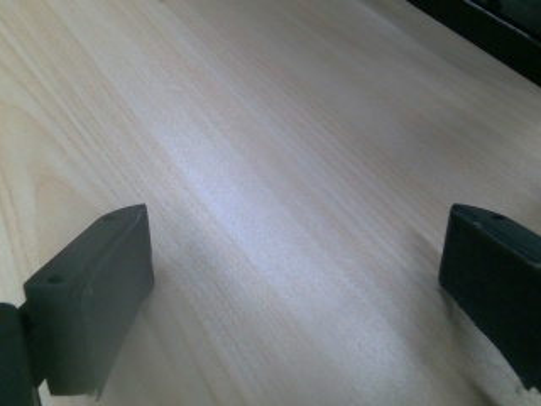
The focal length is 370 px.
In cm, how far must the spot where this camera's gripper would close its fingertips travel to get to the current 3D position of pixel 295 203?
0.6

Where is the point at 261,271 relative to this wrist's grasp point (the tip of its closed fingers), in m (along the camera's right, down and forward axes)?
(-0.009, 0.013, -0.009)

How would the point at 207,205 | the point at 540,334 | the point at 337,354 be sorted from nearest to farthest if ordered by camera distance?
the point at 540,334, the point at 337,354, the point at 207,205

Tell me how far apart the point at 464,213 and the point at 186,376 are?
0.08 metres

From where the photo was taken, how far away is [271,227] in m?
0.11

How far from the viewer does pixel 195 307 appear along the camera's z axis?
0.10 metres

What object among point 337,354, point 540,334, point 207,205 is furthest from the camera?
point 207,205

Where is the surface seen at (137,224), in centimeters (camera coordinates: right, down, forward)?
(-2.9, 0.5, 8.0)

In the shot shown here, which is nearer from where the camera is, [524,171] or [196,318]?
[196,318]

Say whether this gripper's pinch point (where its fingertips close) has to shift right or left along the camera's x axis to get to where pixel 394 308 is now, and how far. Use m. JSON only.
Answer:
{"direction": "right", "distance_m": 0.027}

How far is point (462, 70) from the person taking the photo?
0.14m

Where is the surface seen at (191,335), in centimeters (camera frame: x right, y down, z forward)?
(-2.0, 3.4, 9.5)

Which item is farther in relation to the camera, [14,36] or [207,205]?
[14,36]

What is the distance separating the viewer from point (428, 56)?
5.72 inches

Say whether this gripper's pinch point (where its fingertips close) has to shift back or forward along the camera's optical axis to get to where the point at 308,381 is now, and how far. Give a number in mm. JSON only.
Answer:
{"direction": "back", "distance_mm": 23}

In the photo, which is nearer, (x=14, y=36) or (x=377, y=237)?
(x=377, y=237)

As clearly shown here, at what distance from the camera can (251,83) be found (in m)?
0.14

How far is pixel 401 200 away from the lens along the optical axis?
0.374 feet

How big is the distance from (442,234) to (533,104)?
0.221ft

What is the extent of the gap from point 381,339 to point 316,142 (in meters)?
0.06

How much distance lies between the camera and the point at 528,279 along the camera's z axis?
65 millimetres

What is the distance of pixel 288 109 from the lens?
132 millimetres

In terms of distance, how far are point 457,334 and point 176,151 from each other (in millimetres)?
99

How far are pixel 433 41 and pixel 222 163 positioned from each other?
0.10m

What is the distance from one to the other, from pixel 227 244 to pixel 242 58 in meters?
0.08

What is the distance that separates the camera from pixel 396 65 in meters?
0.14

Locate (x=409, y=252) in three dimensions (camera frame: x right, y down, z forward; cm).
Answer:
(4.0, 1.4, 10.6)
